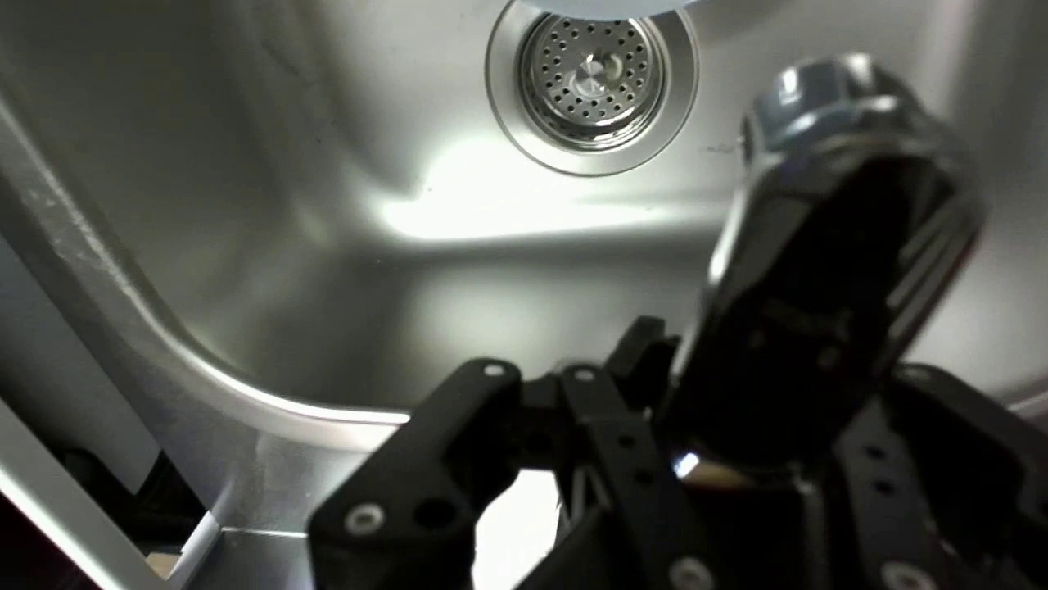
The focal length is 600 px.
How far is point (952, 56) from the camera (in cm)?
32.1
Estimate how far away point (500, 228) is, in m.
0.424
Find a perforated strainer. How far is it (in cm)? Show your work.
Pixel: (591, 60)
Endpoints: (521, 80), (661, 87)
Span in the image = sqrt((661 - 521)**2 + (87 - 80)**2) = 140 px
True span ~ 8.5 cm
Distance = focal length * true span / span in the image = 600 * 8.5 / 140 = 36.4 cm
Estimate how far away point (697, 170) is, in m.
0.386
